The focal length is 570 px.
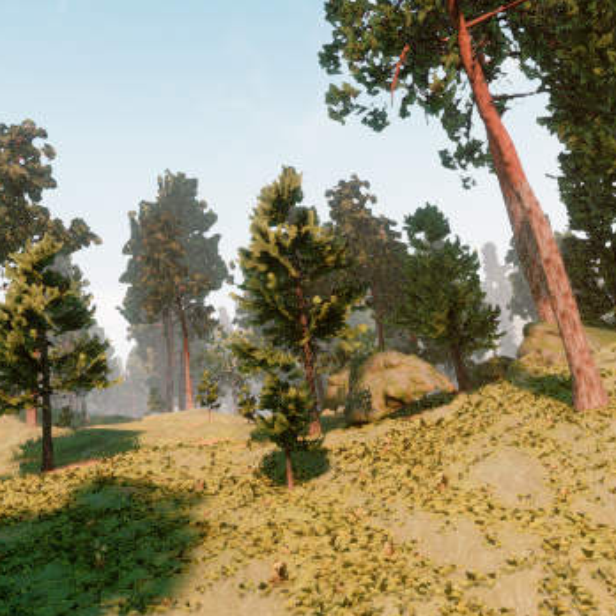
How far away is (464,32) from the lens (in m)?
31.1

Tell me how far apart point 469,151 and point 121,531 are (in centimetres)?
4393

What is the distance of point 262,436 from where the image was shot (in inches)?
1541

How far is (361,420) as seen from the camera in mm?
33859

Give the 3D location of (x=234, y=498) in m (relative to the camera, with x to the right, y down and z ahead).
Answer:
(-2.91, 8.07, 26.11)

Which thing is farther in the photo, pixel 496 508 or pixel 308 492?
pixel 308 492

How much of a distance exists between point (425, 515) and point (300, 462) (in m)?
10.3

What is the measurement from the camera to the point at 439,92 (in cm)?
2816

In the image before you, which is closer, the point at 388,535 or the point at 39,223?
the point at 388,535

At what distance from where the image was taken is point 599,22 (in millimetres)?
44489

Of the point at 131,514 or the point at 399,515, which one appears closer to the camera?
the point at 399,515

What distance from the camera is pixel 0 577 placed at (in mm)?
22381

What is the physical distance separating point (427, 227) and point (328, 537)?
1464 inches

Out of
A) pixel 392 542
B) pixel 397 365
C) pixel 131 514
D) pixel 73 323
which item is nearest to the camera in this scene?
pixel 392 542

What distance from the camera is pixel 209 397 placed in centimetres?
4376

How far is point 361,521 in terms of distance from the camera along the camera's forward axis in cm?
2249

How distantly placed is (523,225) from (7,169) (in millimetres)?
54007

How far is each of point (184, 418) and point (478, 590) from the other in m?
53.3

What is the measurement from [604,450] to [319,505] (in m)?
12.0

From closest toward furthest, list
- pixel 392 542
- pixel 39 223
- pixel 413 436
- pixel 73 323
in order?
pixel 392 542
pixel 413 436
pixel 73 323
pixel 39 223

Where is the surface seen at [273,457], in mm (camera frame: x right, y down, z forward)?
(-1550, 7803, 31647)

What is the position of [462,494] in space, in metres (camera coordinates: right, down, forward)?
(6.31, 7.36, 22.71)

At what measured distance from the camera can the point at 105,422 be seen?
3029 inches
